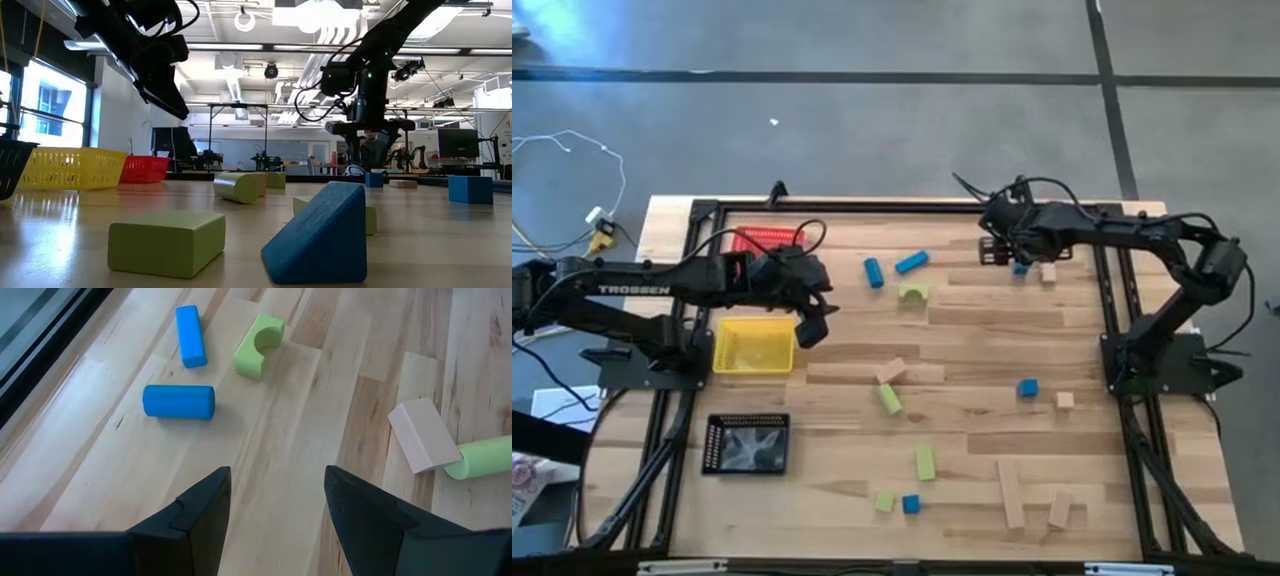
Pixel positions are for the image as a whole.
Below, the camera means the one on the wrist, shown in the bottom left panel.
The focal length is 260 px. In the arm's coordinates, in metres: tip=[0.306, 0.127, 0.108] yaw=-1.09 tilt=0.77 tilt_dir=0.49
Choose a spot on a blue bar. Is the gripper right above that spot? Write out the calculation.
Blue bar: pixel (190, 336)
Where the gripper would land: (272, 516)
Gap right in the picture: about -0.083 m
Gap up in the picture: about 0.184 m
Picture right, in the arm's axes = (cos(yaw), sin(yaw)) = (cos(-1.09), sin(-1.09)) = (0.462, -0.887)
Picture up, in the arm's axes = (-sin(yaw), cos(yaw)) = (0.887, 0.462)
Move = gap right * picture right + gap up * picture up = -0.083 * (0.462, -0.887) + 0.184 * (0.887, 0.462) = (0.125, 0.159) m
Target = tip + move = (0.306, 0.127) + (0.125, 0.159) = (0.431, 0.286) m
Length of the move = sqrt(0.125^2 + 0.159^2) = 0.202 m
Lined up (within 0.02 m)? 0.202 >= 0.02, so no
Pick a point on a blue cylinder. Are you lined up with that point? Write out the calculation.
Blue cylinder: pixel (180, 402)
Where the gripper would land: (272, 516)
Gap right in the picture: about -0.082 m
Gap up in the picture: about 0.097 m
Picture right, in the arm's axes = (cos(yaw), sin(yaw)) = (cos(-1.09), sin(-1.09)) = (0.462, -0.887)
Picture up, in the arm's axes = (-sin(yaw), cos(yaw)) = (0.887, 0.462)
Move = gap right * picture right + gap up * picture up = -0.082 * (0.462, -0.887) + 0.097 * (0.887, 0.462) = (0.048, 0.118) m
Target = tip + move = (0.306, 0.127) + (0.048, 0.118) = (0.354, 0.245) m
Length of the move = sqrt(0.048^2 + 0.118^2) = 0.127 m
Lined up (within 0.02 m)? 0.127 >= 0.02, so no
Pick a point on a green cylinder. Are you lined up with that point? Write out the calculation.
Green cylinder: pixel (481, 457)
Where the gripper would land: (272, 516)
Gap right in the picture: about 0.175 m
Gap up in the picture: about 0.041 m
Picture right, in the arm's axes = (cos(yaw), sin(yaw)) = (cos(-1.09), sin(-1.09)) = (0.462, -0.887)
Picture up, in the arm's axes = (-sin(yaw), cos(yaw)) = (0.887, 0.462)
Move = gap right * picture right + gap up * picture up = 0.175 * (0.462, -0.887) + 0.041 * (0.887, 0.462) = (0.117, -0.136) m
Target = tip + move = (0.306, 0.127) + (0.117, -0.136) = (0.423, -0.009) m
Length of the move = sqrt(0.117^2 + (-0.136)^2) = 0.179 m
Lined up (within 0.02 m)? 0.179 >= 0.02, so no
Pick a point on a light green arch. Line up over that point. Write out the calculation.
Light green arch: pixel (260, 344)
Where the gripper would land: (272, 516)
Gap right in the picture: about -0.008 m
Gap up in the picture: about 0.171 m
Picture right, in the arm's axes = (cos(yaw), sin(yaw)) = (cos(-1.09), sin(-1.09)) = (0.462, -0.887)
Picture up, in the arm's axes = (-sin(yaw), cos(yaw)) = (0.887, 0.462)
Move = gap right * picture right + gap up * picture up = -0.008 * (0.462, -0.887) + 0.171 * (0.887, 0.462) = (0.148, 0.086) m
Target = tip + move = (0.306, 0.127) + (0.148, 0.086) = (0.454, 0.213) m
Length of the move = sqrt(0.148^2 + 0.086^2) = 0.171 m
Lined up before the move (within 0.02 m)? 0.171 >= 0.02, so no
